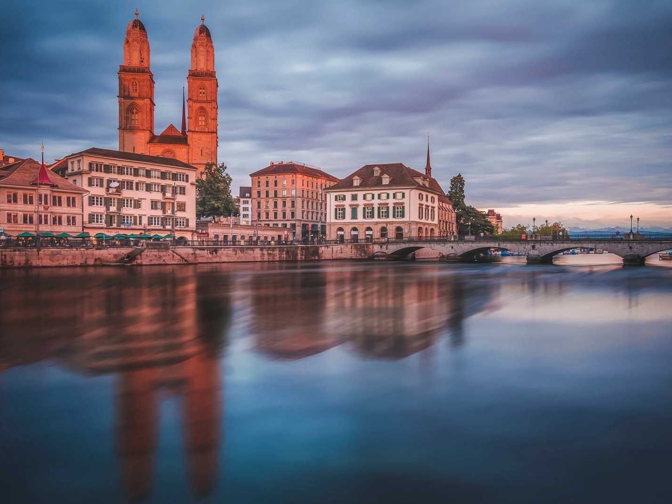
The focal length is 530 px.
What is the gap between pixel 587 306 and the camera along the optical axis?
22.3 metres

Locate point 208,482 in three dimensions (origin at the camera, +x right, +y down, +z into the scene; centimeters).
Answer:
(-139, 253, 583)

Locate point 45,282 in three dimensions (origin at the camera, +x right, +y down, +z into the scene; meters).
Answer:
(-18.08, 1.92, 33.27)

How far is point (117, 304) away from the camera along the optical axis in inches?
876

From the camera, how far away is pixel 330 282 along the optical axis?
3473 centimetres

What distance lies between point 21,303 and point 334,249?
5408 cm

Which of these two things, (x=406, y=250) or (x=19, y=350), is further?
(x=406, y=250)

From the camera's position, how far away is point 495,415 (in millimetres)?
7942

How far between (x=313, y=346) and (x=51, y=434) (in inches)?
269

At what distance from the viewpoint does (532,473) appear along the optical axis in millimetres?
5955

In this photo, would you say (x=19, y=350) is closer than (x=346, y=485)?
No

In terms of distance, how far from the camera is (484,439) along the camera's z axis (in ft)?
22.8

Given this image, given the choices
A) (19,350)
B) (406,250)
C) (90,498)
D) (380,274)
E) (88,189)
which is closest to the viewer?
(90,498)

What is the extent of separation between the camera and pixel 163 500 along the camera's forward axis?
17.9 feet

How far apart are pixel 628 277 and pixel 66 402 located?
4164cm

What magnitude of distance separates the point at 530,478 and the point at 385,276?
116 feet

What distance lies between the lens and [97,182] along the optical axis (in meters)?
64.6

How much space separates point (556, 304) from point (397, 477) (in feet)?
63.1

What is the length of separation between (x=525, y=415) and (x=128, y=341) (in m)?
10.3

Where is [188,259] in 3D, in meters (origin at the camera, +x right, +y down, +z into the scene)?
(-16.11, 0.79, 58.25)

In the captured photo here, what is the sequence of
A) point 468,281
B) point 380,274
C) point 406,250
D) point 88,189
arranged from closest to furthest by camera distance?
point 468,281 < point 380,274 < point 88,189 < point 406,250

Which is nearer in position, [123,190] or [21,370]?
[21,370]

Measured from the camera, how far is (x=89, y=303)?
22.7 m
